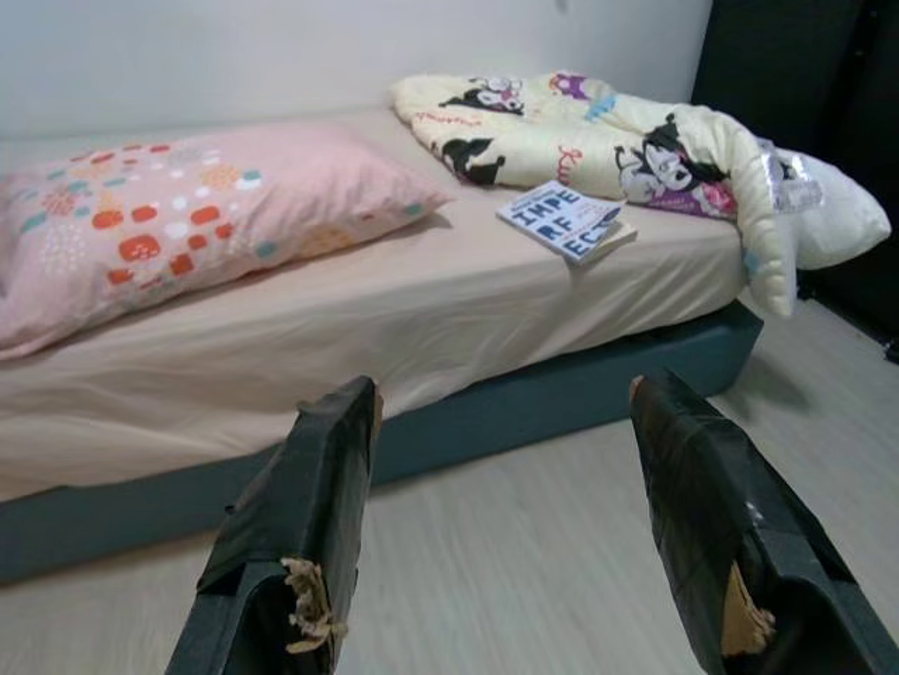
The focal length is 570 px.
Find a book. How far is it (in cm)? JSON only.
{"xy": [579, 225], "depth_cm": 94.5}
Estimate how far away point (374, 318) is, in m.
0.847
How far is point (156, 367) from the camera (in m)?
0.775
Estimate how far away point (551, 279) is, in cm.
90.8
